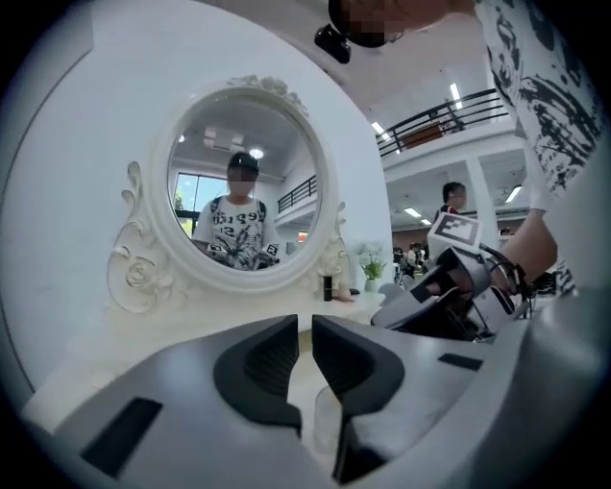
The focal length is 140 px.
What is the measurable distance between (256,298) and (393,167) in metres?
3.121

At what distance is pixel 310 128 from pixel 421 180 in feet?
9.862

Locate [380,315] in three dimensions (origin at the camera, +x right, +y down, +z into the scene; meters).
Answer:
(0.085, 0.080, 0.143)

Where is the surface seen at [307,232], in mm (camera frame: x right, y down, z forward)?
(7, -36, 442)

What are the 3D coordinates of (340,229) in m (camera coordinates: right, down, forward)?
(0.123, -0.054, 0.497)

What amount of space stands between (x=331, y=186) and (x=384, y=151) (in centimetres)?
324.8

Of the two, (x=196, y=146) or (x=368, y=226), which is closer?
(x=196, y=146)

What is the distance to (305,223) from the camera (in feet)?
1.465

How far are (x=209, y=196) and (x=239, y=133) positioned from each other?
228 millimetres

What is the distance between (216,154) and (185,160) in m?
0.084

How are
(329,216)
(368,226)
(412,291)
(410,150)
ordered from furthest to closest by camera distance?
(410,150) > (368,226) > (329,216) > (412,291)

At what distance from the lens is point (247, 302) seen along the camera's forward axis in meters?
0.307

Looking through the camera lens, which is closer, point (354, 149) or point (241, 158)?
point (241, 158)

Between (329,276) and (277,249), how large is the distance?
0.558 ft

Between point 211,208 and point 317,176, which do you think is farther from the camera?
point 317,176

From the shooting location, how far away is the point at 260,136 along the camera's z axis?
39.2 cm

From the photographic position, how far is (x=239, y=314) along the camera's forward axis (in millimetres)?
291

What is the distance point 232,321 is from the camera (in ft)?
0.911

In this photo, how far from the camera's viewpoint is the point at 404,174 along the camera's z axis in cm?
218.0

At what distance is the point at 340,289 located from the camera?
421mm

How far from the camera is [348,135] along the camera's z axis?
2.120ft

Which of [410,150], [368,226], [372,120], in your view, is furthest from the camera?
[372,120]

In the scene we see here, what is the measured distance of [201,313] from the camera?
9.81 inches
